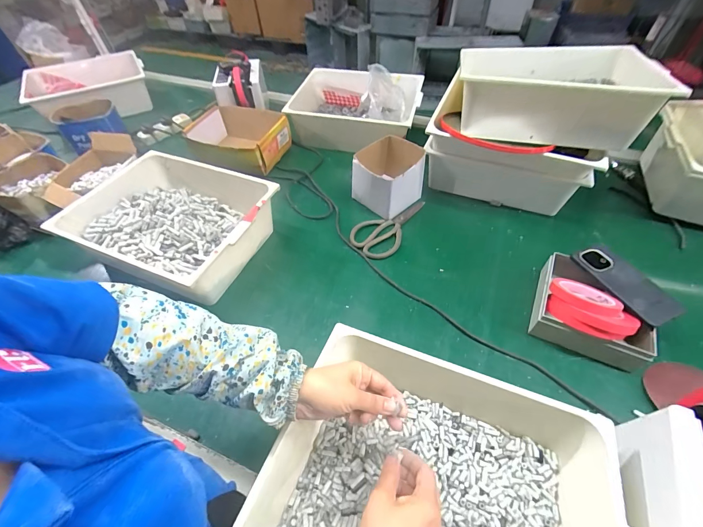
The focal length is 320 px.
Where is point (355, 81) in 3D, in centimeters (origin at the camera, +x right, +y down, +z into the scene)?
(1.1, -55.0, 96.8)

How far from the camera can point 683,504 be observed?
12.61 inches

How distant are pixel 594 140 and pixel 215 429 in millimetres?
810

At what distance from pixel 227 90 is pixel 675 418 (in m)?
1.17

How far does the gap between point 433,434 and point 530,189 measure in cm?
55.4

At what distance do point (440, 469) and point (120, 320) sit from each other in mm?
413

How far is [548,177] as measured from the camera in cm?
66.2

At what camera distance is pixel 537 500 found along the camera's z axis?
0.39 m

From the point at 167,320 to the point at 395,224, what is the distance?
53.5 cm

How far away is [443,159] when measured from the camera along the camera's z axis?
0.74m

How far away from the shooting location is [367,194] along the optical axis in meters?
0.79

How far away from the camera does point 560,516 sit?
0.39 m

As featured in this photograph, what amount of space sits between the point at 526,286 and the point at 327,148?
689 mm

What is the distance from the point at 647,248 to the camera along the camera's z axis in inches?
26.14

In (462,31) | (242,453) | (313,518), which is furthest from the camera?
(462,31)

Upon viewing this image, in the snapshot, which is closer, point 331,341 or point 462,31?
point 331,341

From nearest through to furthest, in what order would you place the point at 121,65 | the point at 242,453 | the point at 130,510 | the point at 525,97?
the point at 130,510, the point at 242,453, the point at 525,97, the point at 121,65

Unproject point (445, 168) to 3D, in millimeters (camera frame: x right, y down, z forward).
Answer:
(222, -224, 755)

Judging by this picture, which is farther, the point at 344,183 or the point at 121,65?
the point at 121,65

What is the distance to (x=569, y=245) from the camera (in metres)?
0.68

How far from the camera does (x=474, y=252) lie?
2.242ft

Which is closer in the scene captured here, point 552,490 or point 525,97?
point 552,490

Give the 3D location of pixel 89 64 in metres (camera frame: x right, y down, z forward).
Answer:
(-0.962, -0.731, 1.176)
